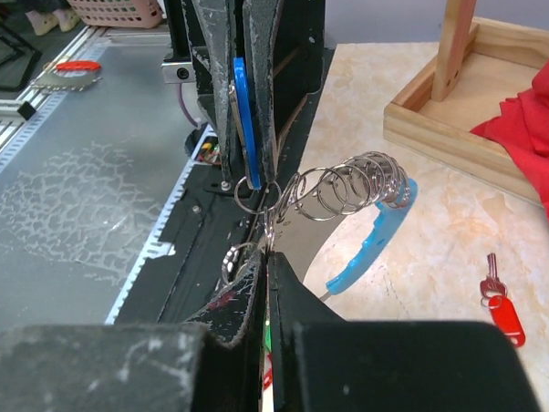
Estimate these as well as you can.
| depth to the spot at pixel x=135, y=75 (inches) | 28 |
| closer to viewer the spot at pixel x=212, y=178 vs the spot at pixel x=5, y=163 | spot at pixel x=212, y=178 |
| the spot at pixel x=357, y=19 z distance from camera (inches) | 26 |
